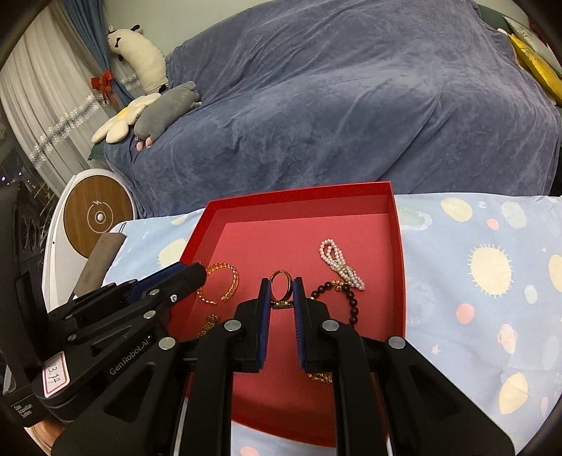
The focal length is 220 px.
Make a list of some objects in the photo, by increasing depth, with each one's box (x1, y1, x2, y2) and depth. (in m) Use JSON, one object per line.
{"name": "gold chain", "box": [307, 373, 333, 384], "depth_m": 0.153}
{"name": "black bead bracelet", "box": [311, 281, 359, 328], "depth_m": 0.202}
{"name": "gold chain", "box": [198, 314, 221, 338], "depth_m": 0.222}
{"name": "white pearl bracelet", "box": [319, 239, 365, 291], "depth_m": 0.227}
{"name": "red box", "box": [170, 182, 405, 446], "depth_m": 0.286}
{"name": "white plush toy", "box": [92, 93, 161, 143], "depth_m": 0.860}
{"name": "gray plush toy", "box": [134, 81, 202, 152], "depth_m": 0.864}

